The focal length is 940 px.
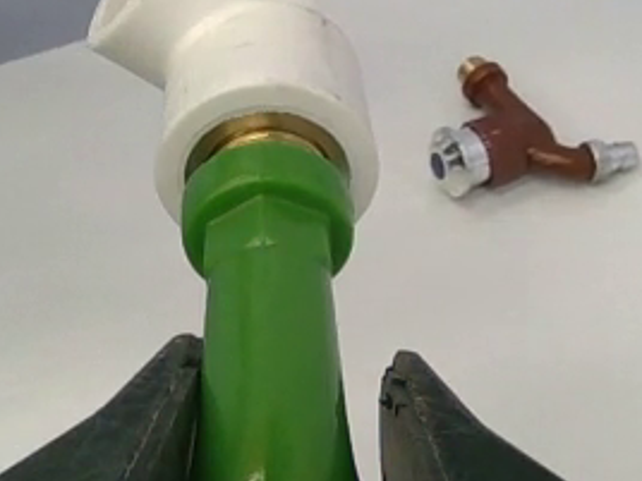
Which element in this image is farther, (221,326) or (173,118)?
(173,118)

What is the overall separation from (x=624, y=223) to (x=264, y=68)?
1.243 ft

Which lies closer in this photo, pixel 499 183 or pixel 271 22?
pixel 271 22

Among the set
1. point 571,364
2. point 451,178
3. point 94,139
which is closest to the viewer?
point 571,364

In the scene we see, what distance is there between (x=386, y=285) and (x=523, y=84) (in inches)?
6.76

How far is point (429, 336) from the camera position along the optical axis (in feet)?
1.490

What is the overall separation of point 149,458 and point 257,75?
7.1cm

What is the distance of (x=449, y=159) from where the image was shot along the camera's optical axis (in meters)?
0.489

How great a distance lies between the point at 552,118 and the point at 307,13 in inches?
15.82

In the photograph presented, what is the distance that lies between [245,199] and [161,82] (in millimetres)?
42

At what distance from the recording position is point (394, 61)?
0.591 m

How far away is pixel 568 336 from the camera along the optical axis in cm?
44.7

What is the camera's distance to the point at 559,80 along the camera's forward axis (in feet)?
1.860

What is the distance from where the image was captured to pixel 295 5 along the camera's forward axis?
0.549ft

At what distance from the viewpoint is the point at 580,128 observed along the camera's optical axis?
0.537 m

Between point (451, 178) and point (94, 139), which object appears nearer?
point (451, 178)

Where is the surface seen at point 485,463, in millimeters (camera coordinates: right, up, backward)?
(16, -22, -91)

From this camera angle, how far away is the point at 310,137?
15.1 centimetres

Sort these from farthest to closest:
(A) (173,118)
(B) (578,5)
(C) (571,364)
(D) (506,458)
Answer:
(B) (578,5) > (C) (571,364) > (A) (173,118) > (D) (506,458)

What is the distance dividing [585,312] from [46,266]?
0.928 ft

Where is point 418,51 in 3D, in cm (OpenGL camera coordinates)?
(6.1, 12.0, -59.6)

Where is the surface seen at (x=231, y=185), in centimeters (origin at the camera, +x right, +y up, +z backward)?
(-1.3, 0.8, -14.0)

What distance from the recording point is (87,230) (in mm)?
522
